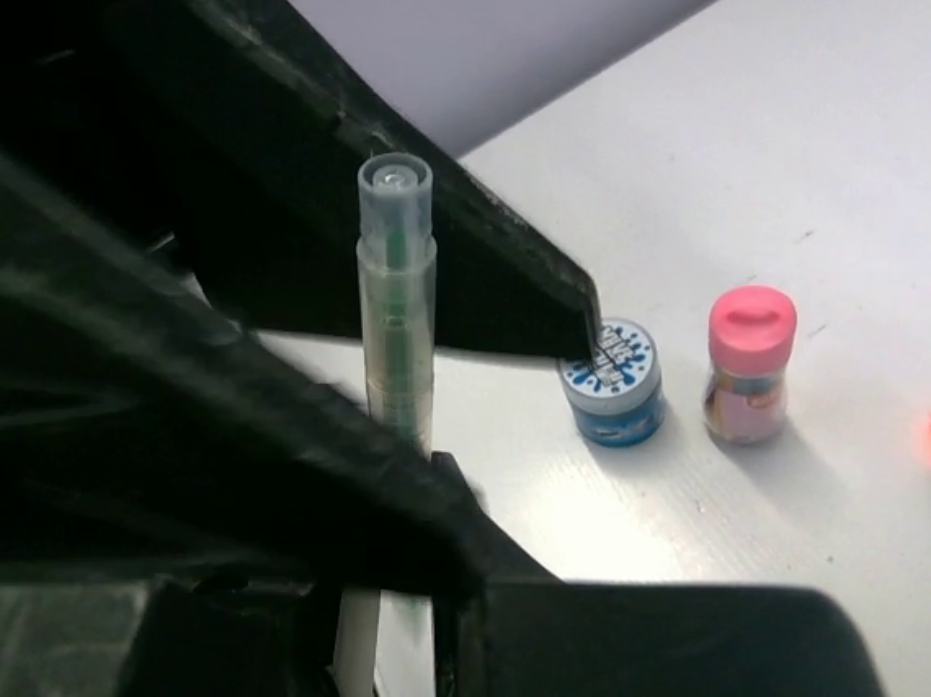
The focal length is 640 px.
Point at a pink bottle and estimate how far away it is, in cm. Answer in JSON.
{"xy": [753, 317], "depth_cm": 32.6}
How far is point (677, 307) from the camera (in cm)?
48.9
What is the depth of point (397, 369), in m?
0.11
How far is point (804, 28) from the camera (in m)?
0.59
